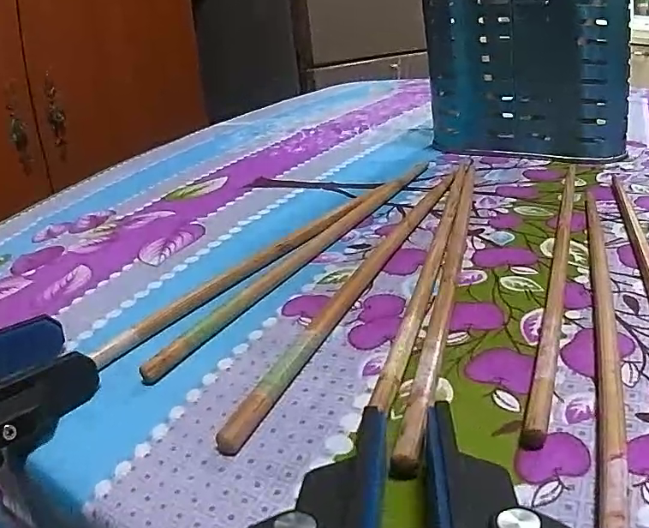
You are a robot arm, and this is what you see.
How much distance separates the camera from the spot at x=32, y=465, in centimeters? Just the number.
13.9
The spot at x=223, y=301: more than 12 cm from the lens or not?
Yes
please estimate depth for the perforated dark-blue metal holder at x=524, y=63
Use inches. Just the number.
12.3
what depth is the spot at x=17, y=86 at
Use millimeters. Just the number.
778
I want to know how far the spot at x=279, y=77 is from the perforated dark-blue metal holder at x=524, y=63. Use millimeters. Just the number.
850
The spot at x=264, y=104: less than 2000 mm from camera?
Yes
